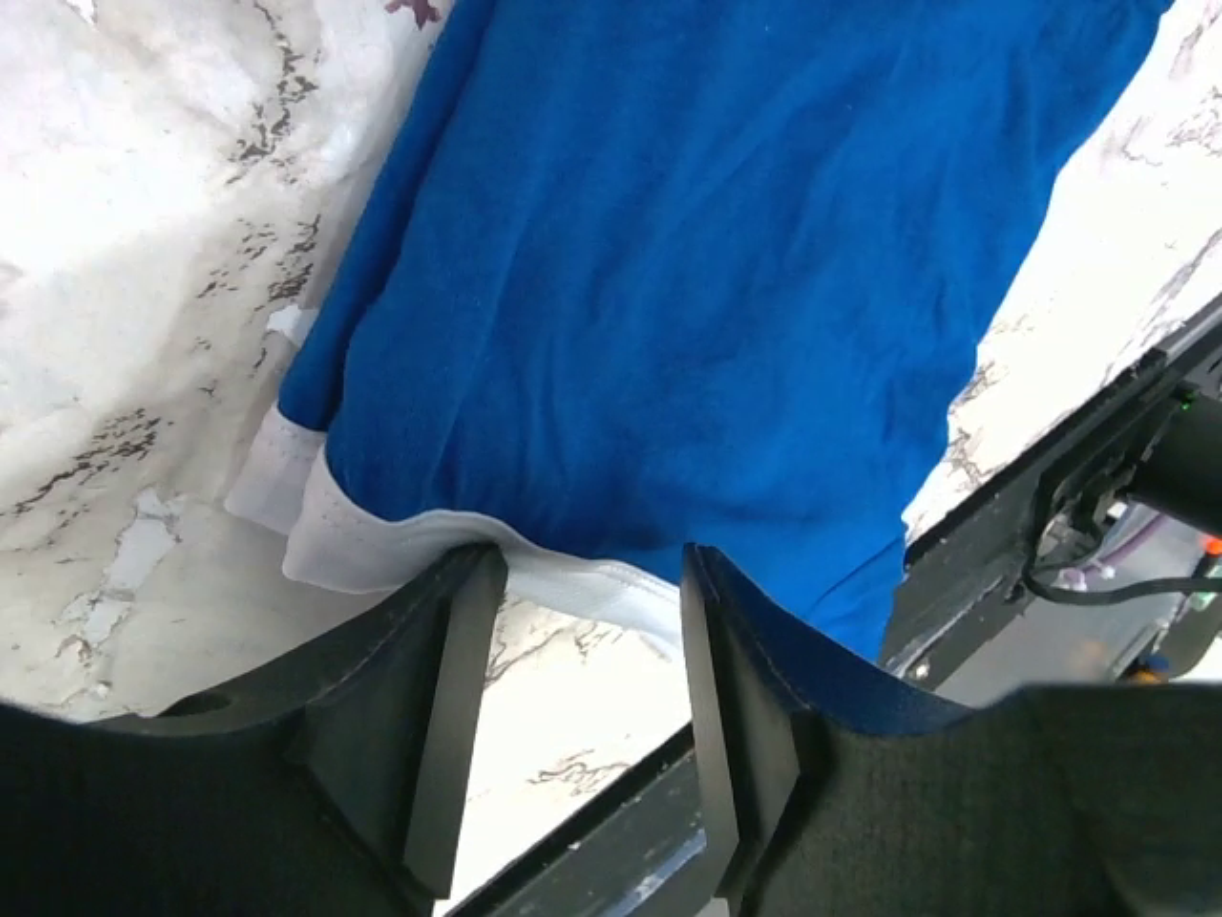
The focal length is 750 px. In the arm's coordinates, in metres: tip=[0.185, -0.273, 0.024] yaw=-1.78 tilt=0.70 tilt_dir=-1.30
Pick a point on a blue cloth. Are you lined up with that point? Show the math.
Blue cloth: pixel (676, 272)
Where the gripper would land if it went straight down: (575, 555)
Gap right in the picture ≈ 0.030 m
Gap up in the picture ≈ 0.050 m
Picture right, in the arm's axes = (cos(yaw), sin(yaw)) = (cos(-1.78), sin(-1.78)) = (-0.208, -0.978)
Picture up, in the arm's axes = (-sin(yaw), cos(yaw)) = (0.978, -0.208)
Move = gap right × picture right + gap up × picture up = 0.030 × (-0.208, -0.978) + 0.050 × (0.978, -0.208) = (0.043, -0.040) m
Target = tip + move = (0.185, -0.273) + (0.043, -0.040) = (0.228, -0.313) m
Length of the move = √(0.043² + (-0.040)²) = 0.059 m
Lined up (within 0.02 m)? 0.059 ≥ 0.02, so no
